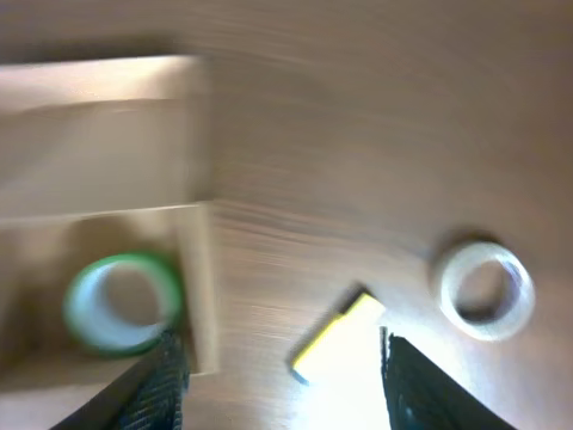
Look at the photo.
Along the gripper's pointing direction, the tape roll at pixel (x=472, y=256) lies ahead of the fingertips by 11.3 in.
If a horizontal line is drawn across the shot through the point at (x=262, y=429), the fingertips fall above it.
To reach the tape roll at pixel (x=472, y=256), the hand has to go right.
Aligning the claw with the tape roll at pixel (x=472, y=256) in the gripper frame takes 7.7 in to the right and 5.6 in down.
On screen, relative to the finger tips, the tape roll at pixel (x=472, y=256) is higher.
